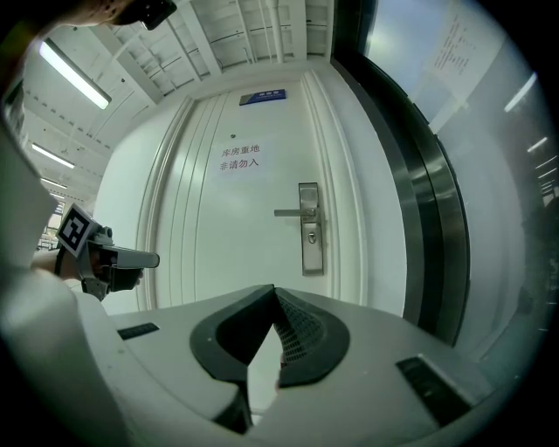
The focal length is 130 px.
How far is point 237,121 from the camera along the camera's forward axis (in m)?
0.62

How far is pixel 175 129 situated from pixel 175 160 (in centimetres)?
27.5

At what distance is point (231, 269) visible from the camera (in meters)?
0.46

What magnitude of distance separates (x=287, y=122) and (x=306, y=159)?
0.840ft

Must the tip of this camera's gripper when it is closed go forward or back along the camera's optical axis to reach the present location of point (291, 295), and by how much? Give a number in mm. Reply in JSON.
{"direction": "back", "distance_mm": 20}

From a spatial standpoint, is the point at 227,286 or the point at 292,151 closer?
the point at 227,286

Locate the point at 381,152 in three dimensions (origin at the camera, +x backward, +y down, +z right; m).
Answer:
(-0.454, -0.304, 0.448)

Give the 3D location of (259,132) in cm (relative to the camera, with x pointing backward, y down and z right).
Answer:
(-58.0, -44.5, -9.7)

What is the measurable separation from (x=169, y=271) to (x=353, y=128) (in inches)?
42.47

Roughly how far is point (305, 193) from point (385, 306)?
50.9cm

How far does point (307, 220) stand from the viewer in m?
0.46

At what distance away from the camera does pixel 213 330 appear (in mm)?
46

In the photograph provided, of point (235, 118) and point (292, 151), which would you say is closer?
point (292, 151)

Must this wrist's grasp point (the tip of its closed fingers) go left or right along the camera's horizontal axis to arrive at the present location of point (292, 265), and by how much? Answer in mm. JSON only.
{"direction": "right", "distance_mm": 51}

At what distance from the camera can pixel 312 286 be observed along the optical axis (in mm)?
414

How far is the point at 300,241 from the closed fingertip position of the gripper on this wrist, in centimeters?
35.8

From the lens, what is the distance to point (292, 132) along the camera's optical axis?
21.92 inches

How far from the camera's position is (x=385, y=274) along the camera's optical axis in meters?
0.36

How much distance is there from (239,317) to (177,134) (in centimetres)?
106.3

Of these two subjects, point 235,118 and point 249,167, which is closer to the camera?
point 249,167

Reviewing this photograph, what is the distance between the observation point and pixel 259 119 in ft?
1.98

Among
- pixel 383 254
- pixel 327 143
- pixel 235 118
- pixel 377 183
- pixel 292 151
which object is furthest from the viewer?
pixel 235 118

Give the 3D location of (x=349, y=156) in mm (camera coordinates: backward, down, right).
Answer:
(-433, -245, 266)

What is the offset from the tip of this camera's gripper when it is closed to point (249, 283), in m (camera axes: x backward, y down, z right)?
(-0.335, 0.169, -0.101)

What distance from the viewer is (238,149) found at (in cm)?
57.0

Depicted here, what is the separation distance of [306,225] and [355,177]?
0.25 metres

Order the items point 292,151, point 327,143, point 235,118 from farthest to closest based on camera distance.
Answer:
point 235,118 > point 292,151 > point 327,143
